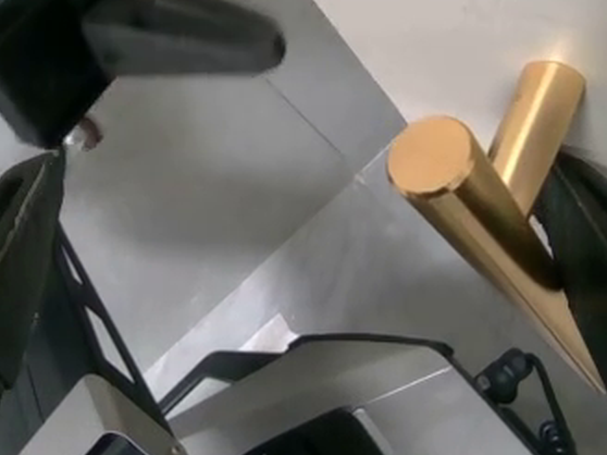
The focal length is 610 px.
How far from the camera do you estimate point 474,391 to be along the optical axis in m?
0.532

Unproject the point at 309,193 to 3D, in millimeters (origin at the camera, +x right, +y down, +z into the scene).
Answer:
(8, -56, 978)

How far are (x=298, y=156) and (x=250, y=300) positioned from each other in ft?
1.059

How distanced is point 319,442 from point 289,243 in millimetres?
520

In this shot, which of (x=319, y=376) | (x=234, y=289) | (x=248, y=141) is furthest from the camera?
(x=234, y=289)

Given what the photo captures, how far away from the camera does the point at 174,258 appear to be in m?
0.967

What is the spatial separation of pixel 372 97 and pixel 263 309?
428 millimetres

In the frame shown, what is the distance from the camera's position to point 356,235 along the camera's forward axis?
3.158 ft

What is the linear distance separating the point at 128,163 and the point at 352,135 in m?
0.334

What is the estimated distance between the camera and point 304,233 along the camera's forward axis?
3.396 feet

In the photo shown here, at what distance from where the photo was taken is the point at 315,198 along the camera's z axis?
993 mm

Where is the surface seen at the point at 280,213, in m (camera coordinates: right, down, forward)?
(-0.040, -0.024, 0.992)

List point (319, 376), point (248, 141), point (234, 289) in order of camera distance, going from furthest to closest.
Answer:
point (234, 289) > point (248, 141) > point (319, 376)

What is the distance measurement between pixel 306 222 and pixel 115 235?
1.058 ft

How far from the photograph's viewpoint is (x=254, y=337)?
1.087m

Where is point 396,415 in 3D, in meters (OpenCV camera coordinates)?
(0.080, 0.165, 0.554)

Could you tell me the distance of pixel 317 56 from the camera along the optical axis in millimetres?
785

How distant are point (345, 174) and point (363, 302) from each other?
201 millimetres

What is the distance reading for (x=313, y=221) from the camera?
102.6 centimetres

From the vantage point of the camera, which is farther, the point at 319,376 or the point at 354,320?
the point at 354,320

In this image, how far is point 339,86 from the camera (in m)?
0.830

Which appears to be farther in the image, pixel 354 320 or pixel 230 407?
pixel 354 320
